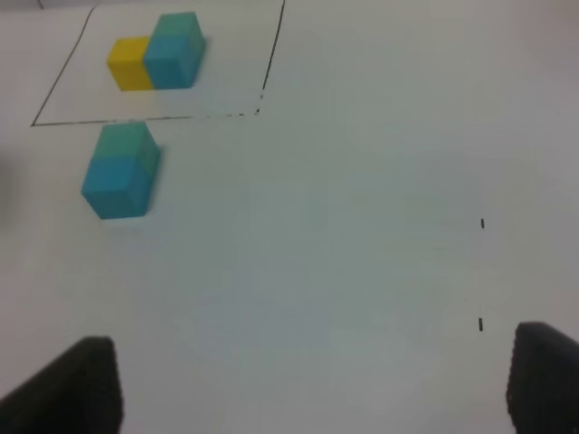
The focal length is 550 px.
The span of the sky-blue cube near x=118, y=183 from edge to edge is 6.0 cm.
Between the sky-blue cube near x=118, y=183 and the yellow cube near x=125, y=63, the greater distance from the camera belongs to the yellow cube.
